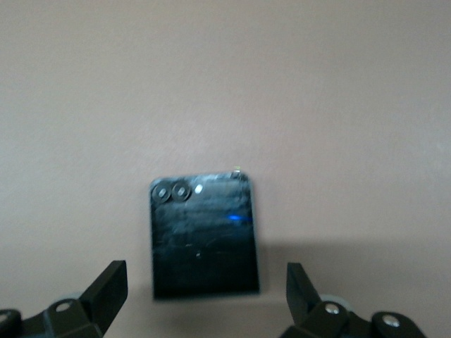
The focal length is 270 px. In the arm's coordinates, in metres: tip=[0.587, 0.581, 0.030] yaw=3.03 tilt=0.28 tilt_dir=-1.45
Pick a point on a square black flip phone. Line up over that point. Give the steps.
Square black flip phone: at (204, 250)
Where the gripper would land: (213, 262)
Error right in the picture ≈ -0.006 m
Error up in the picture ≈ 0.007 m
Picture right, in the arm's axes = (cos(yaw), sin(yaw)) = (cos(3.03), sin(3.03)) = (-0.994, 0.111)
Picture up, in the arm's axes = (-sin(yaw), cos(yaw)) = (-0.111, -0.994)
Move = error right × picture right + error up × picture up = -0.006 × (-0.994, 0.111) + 0.007 × (-0.111, -0.994) = (0.005, -0.008) m
Target = tip + move = (0.587, 0.581) + (0.005, -0.008) = (0.592, 0.573) m
Distance to move = √(0.005² + (-0.008)²) = 0.009 m
Lined up before the move (within 0.02 m)? 0.009 < 0.02, so yes
